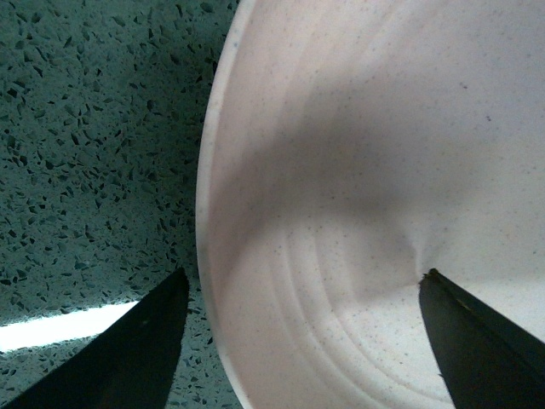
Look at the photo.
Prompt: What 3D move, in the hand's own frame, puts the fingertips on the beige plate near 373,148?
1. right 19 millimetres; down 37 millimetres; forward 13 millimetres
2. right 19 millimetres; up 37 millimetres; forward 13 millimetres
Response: 2

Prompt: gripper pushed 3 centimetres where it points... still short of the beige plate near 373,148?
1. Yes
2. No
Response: 2

